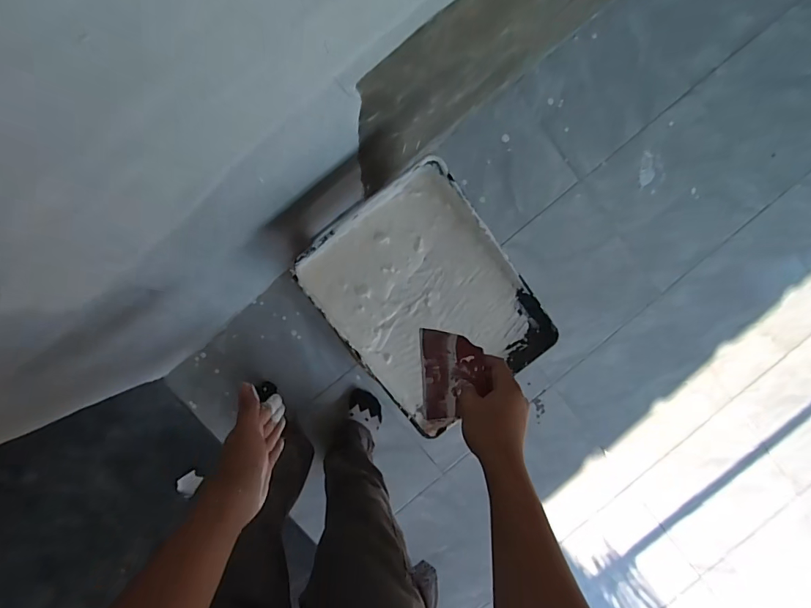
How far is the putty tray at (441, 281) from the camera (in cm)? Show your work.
Endpoints: (380, 190), (521, 370)
Real size ≈ 36.4 cm
Apparent size = √((521 − 380)² + (370 − 190)²) = 229 px
Focal length ≈ 440 px
Depth = focal length × real size ÷ apparent size = 440 × 36.4 ÷ 229 = 69.9 cm
